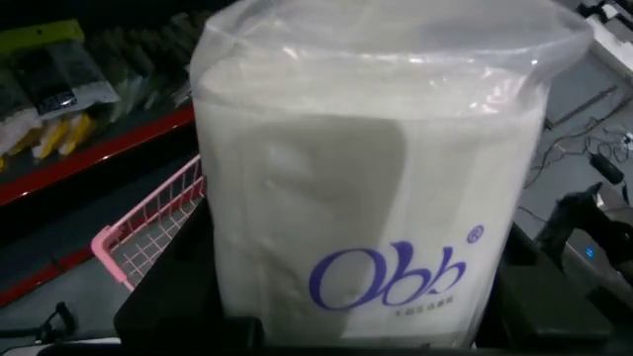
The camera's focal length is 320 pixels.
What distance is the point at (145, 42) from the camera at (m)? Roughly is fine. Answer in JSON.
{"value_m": 0.84}
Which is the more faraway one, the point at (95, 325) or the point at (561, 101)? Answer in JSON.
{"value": "point at (561, 101)"}
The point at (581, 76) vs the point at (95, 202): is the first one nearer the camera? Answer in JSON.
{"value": false}
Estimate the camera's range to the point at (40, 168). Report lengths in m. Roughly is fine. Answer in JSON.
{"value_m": 0.70}
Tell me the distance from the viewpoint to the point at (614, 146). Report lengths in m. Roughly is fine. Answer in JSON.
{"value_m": 2.18}
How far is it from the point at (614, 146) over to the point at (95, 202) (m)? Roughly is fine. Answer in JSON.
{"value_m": 3.01}
